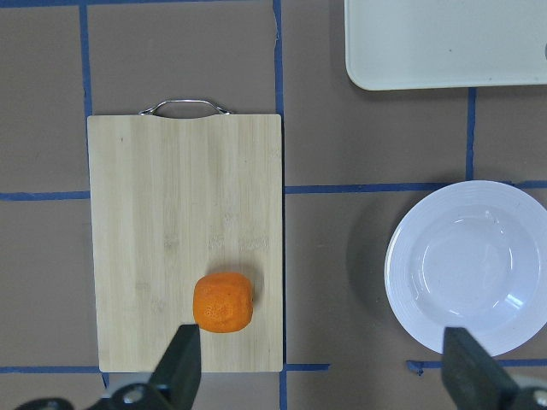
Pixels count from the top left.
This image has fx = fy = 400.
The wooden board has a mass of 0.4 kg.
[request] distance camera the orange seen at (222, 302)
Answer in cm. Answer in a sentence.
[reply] The estimated depth of the orange seen at (222, 302) from the camera is 46.5 centimeters.
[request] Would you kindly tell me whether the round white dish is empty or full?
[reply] The round white dish is empty.
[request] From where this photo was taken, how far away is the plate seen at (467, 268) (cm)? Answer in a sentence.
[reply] The distance from the camera to the plate seen at (467, 268) is 52.0 centimeters.
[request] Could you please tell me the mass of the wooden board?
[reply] 0.4 kg
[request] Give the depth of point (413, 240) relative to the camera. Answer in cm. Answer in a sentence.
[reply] The camera sees point (413, 240) at a depth of 49.4 centimeters.
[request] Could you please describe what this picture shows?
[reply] A top-down view of a grey-brown surface marked with blue tape lines, holding a wooden board with an orange item on it, a round white dish and a white tray, with dark gripper fingers at the bottom edge.
